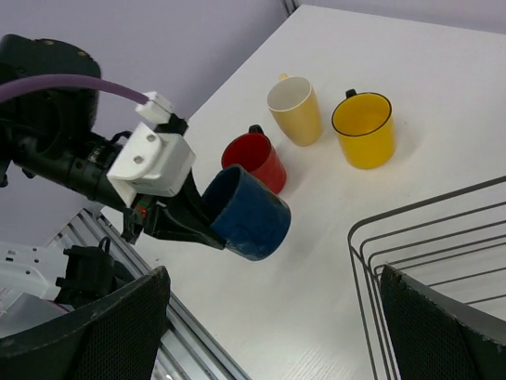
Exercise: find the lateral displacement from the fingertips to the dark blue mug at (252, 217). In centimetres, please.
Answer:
Left by 2.4 cm.
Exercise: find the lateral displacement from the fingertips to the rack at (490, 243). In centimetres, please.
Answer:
Right by 27.5 cm.
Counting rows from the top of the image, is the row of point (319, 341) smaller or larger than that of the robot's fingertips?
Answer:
Larger.
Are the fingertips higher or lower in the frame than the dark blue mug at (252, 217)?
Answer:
Lower.
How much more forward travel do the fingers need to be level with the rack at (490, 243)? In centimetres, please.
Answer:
About 19.5 cm.
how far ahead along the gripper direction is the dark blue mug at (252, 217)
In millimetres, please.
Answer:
About 176 mm.
